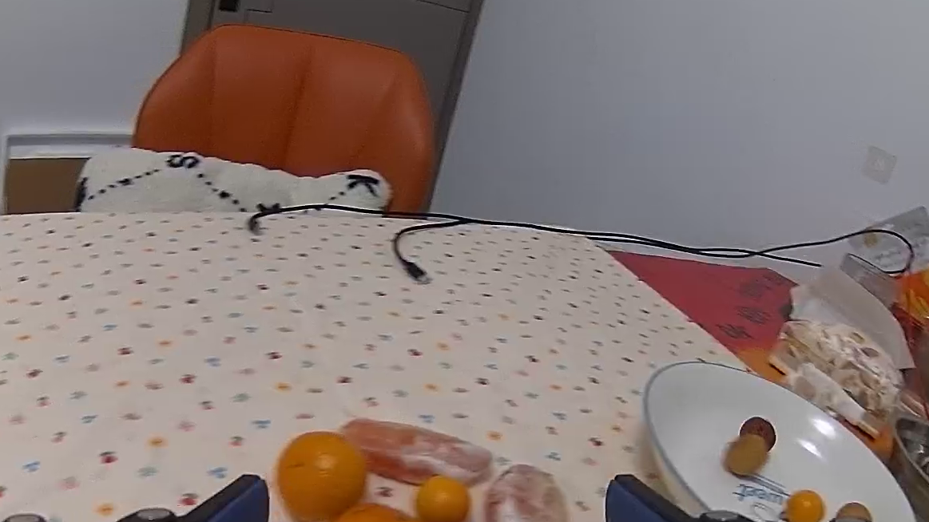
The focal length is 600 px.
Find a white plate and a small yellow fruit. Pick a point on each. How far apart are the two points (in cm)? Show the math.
White plate: pixel (696, 405), depth: about 36.3 cm
Small yellow fruit: pixel (443, 499), depth: about 24.5 cm
Difference across the image: about 16.7 cm
Depth difference = 36.3 - 24.5 = 11.8 cm
Distance = sqrt(difference across the image^2 + depth difference^2) = sqrt(16.7^2 + 11.8^2) = 20.4 cm
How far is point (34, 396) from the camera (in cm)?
24.9
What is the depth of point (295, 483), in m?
0.226
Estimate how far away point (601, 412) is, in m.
0.372
